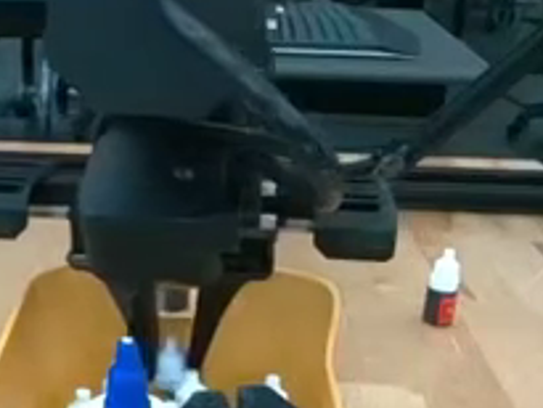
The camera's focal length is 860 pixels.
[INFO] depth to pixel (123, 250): 0.295 metres.
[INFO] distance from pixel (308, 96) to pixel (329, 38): 0.236 metres.
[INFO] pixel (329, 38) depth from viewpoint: 1.314 metres.
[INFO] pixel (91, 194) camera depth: 0.290 metres.
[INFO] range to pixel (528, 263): 0.682 metres.
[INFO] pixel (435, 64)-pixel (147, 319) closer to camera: Pixel (147, 319).
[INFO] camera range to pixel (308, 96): 1.108 metres.
